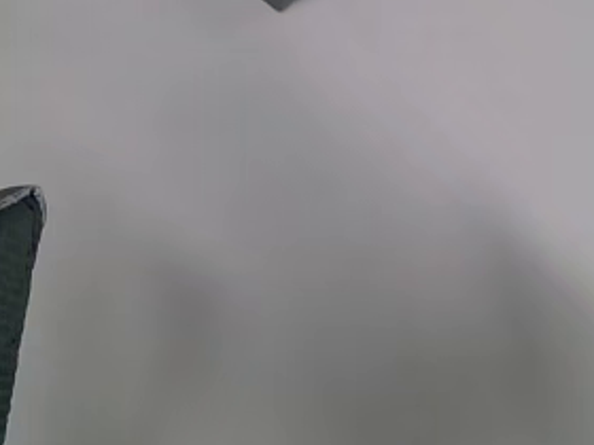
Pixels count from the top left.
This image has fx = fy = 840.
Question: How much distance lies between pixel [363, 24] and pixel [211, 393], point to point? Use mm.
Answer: Roughly 107 mm in a straight line.

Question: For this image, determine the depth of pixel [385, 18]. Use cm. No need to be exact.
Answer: Looks like 21 cm.

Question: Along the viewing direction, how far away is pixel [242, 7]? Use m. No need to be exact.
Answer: 0.21 m or so.

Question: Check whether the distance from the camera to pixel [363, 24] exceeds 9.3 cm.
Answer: yes

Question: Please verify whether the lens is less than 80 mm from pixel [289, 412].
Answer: no

